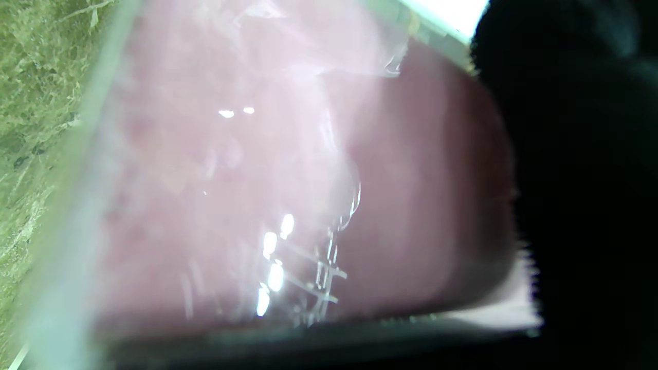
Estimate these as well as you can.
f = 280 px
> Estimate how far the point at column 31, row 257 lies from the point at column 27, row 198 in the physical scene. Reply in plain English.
Straight-line distance, the point at column 27, row 198 to the point at column 31, row 257: 8.3 centimeters.
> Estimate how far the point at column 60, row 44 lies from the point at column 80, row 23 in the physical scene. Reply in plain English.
Straight-line distance, the point at column 80, row 23 to the point at column 60, row 44: 2.3 centimeters.
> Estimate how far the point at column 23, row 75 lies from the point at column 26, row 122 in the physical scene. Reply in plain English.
Straight-line distance, the point at column 26, row 122 to the point at column 23, row 75: 3.8 centimeters.
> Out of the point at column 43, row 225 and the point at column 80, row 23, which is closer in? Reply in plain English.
Of the point at column 43, row 225 and the point at column 80, row 23, the lower depth value goes to the point at column 80, row 23.
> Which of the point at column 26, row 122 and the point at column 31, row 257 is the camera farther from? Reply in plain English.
Comparing the point at column 26, row 122 with the point at column 31, row 257, the object at greater depth is the point at column 31, row 257.
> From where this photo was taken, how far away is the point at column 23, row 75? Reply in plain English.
The camera is separated from the point at column 23, row 75 by 19.0 centimeters.
